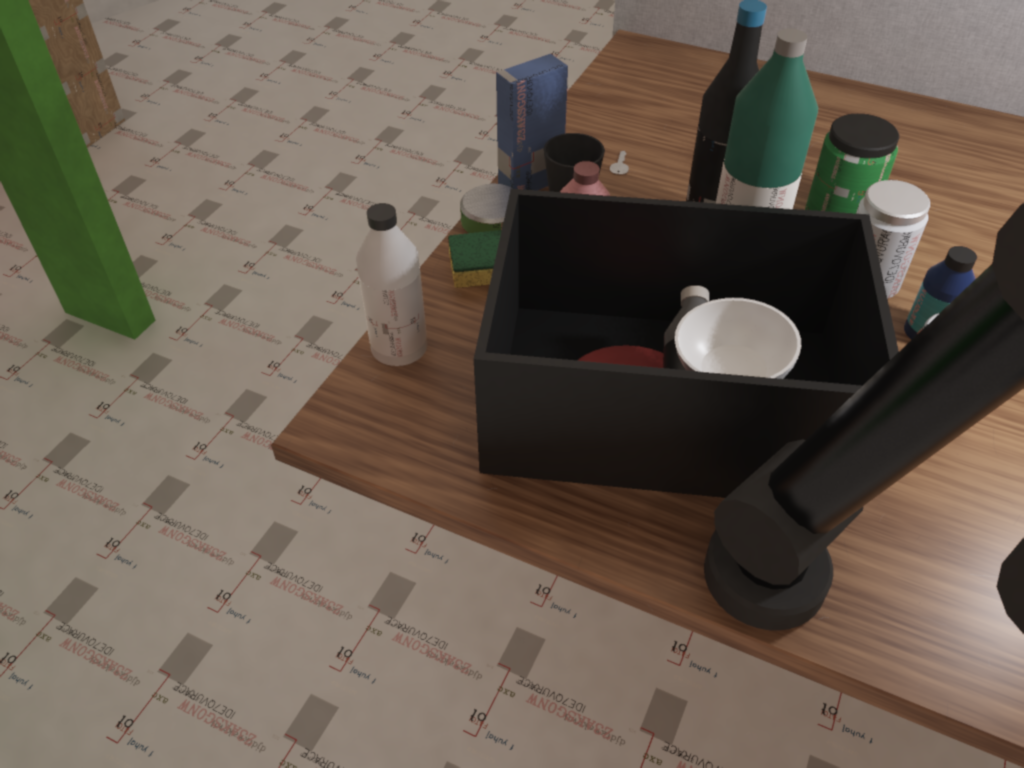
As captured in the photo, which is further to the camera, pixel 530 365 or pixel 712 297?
pixel 712 297

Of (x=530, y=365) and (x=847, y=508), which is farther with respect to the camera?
(x=530, y=365)

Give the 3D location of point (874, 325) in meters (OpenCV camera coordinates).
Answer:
(0.347, -0.056, 0.884)

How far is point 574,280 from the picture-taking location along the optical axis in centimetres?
107.7

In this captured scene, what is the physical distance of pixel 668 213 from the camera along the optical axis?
0.991m

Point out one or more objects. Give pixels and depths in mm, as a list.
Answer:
- bottle (391, 290): 977 mm
- bowl (738, 339): 943 mm

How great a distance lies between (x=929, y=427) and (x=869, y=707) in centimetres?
111.7

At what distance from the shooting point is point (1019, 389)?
1.793 ft

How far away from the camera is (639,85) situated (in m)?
1.478

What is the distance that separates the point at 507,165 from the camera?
1244 millimetres

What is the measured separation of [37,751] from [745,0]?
4.968 feet

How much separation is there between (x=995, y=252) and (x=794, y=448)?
0.342 m

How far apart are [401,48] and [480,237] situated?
211.2 centimetres

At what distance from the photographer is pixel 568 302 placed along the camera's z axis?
43.46 inches

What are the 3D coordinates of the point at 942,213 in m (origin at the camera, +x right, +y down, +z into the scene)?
(0.581, -0.230, 1.248)

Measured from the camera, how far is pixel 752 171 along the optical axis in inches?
40.12

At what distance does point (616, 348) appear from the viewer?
105.1cm

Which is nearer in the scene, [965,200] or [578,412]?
[578,412]
